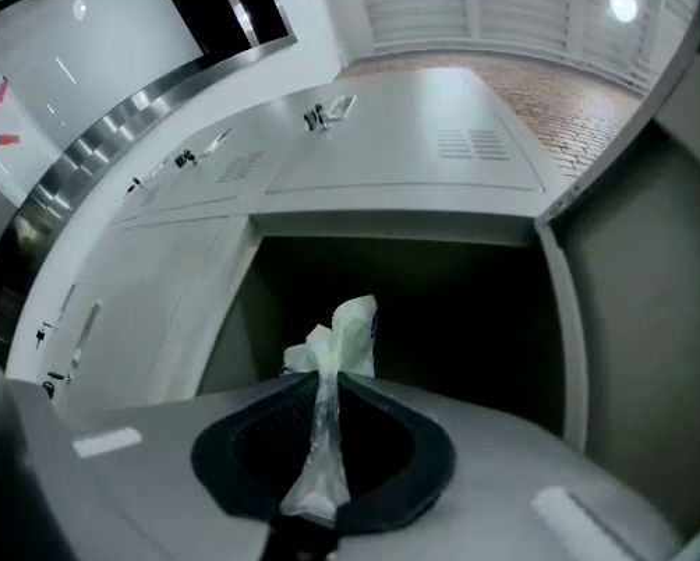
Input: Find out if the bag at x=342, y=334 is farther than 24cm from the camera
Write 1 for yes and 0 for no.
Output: 0
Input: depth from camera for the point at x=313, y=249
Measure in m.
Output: 0.204m.
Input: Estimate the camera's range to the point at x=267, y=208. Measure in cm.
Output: 18.8cm.
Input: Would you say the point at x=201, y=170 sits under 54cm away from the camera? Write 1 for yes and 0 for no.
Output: 1
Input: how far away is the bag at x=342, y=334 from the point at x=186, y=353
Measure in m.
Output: 0.128m.
